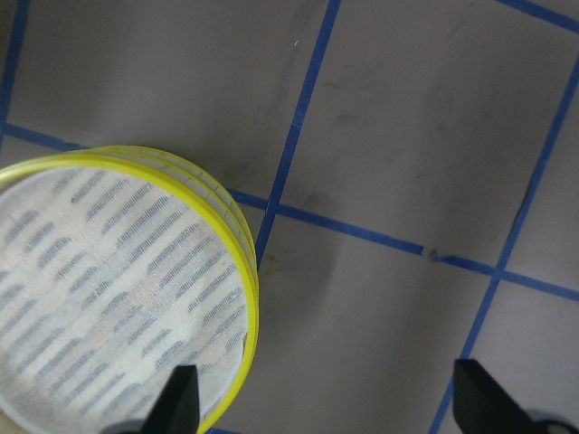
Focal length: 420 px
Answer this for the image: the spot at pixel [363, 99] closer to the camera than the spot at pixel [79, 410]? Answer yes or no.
no
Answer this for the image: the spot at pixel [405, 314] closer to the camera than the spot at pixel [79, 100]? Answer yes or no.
no
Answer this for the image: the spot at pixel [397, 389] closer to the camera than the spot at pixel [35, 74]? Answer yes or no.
no
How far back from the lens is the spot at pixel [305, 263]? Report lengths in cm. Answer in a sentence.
From the lens, the spot at pixel [305, 263] is about 40.2 centimeters away.
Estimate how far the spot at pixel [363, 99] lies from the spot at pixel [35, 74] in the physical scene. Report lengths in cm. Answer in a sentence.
The straight-line distance between the spot at pixel [35, 74] and the spot at pixel [363, 99] is 28.2 centimeters.
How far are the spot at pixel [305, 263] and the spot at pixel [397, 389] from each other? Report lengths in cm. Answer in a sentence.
The actual distance between the spot at pixel [305, 263] and the spot at pixel [397, 389] is close to 17.0 centimeters.
